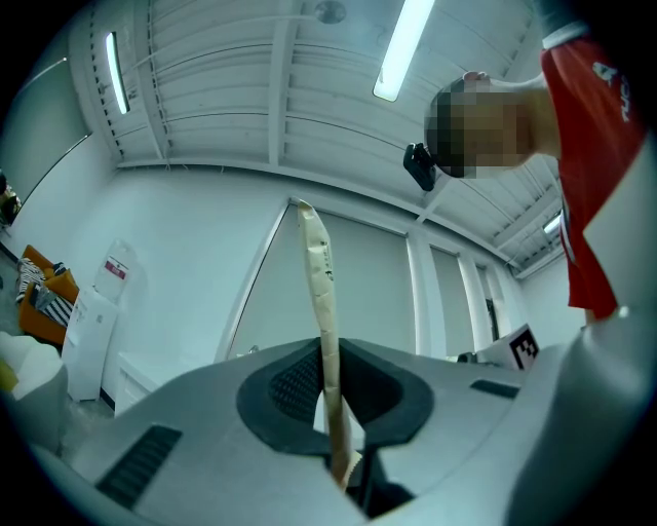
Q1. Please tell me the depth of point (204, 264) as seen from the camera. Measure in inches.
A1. 39.8

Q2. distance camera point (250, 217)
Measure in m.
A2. 1.324

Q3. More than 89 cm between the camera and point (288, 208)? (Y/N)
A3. Y

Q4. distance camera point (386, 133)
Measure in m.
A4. 1.232

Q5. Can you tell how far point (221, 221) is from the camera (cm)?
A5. 123.1

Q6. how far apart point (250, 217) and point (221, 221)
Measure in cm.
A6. 28.1

